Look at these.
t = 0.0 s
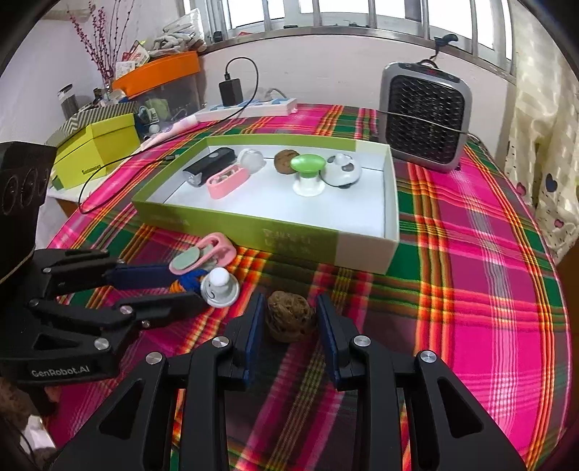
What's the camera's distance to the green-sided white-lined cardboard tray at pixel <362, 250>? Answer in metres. 0.134
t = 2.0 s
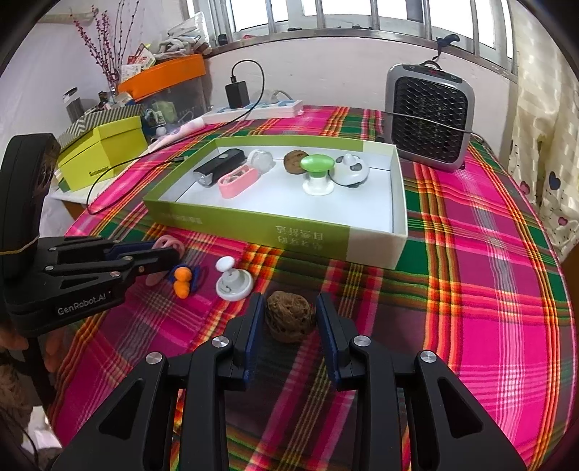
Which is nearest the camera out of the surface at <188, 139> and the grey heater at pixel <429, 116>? grey heater at pixel <429, 116>
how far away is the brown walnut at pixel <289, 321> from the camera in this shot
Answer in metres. 0.106
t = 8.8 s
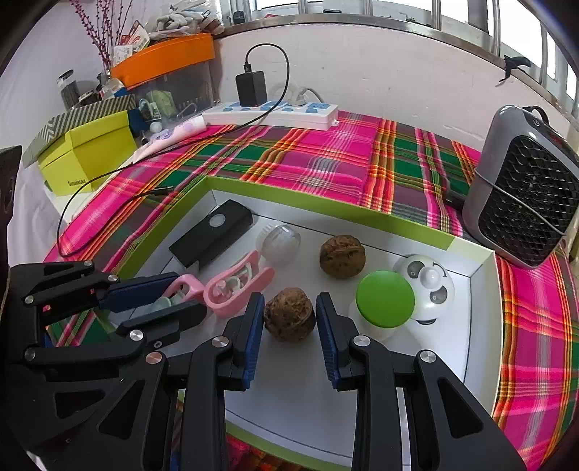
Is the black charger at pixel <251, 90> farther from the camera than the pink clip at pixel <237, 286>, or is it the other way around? black charger
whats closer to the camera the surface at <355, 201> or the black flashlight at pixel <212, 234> black flashlight at pixel <212, 234>
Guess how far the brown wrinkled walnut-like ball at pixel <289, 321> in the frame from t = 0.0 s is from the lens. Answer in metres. 0.106
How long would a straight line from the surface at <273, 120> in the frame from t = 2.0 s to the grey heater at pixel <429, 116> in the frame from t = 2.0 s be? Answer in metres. 0.319
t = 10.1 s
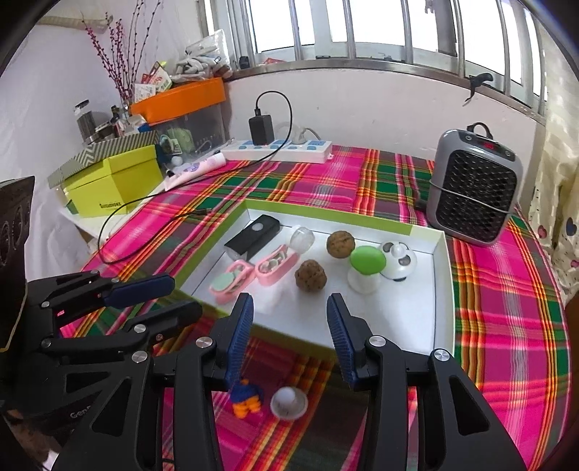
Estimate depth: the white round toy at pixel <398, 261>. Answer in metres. 0.196
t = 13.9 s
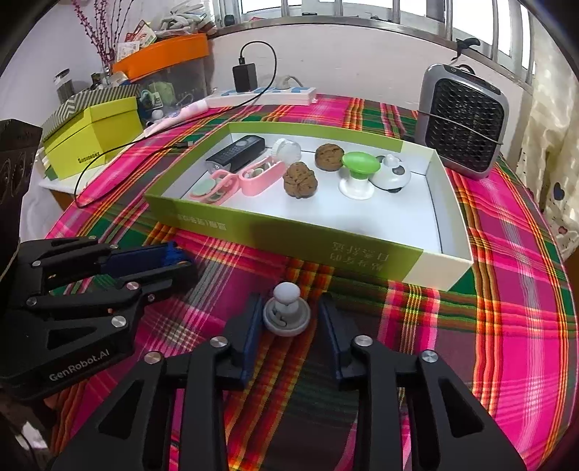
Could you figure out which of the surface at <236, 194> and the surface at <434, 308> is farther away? surface at <236, 194>
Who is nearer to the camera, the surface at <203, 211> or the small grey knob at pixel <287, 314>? small grey knob at pixel <287, 314>
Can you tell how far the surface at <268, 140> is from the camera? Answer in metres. 0.240
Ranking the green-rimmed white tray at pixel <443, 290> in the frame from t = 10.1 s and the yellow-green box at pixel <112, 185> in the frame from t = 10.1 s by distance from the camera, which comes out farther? yellow-green box
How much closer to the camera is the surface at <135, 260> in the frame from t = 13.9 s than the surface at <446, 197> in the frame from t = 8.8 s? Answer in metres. 0.068
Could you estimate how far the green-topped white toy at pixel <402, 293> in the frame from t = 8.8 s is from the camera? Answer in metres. 0.104
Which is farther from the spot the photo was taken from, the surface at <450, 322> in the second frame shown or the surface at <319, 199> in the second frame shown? surface at <319, 199> in the second frame shown
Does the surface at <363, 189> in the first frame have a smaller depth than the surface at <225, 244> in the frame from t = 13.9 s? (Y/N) N
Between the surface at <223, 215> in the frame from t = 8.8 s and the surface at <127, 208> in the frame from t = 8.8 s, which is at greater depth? surface at <127, 208> in the frame from t = 8.8 s
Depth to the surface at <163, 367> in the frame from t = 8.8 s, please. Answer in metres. 0.060
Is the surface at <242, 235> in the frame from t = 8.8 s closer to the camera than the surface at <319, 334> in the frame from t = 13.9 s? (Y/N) N
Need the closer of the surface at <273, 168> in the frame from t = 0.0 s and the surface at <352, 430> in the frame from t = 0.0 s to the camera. surface at <352, 430> in the frame from t = 0.0 s
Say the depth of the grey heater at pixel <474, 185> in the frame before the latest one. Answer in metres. 0.175
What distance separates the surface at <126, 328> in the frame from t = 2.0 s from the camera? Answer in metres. 0.137
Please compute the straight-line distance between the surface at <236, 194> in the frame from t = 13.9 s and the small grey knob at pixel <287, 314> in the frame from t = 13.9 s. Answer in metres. 0.130
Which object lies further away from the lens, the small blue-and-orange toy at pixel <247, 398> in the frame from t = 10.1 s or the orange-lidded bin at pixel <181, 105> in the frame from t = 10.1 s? orange-lidded bin
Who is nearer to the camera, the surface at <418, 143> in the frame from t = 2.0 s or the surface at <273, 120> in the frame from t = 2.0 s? surface at <418, 143> in the frame from t = 2.0 s
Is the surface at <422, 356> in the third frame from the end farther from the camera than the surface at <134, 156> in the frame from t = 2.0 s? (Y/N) N
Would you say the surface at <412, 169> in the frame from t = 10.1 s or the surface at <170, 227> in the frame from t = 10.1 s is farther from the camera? surface at <412, 169> in the frame from t = 10.1 s
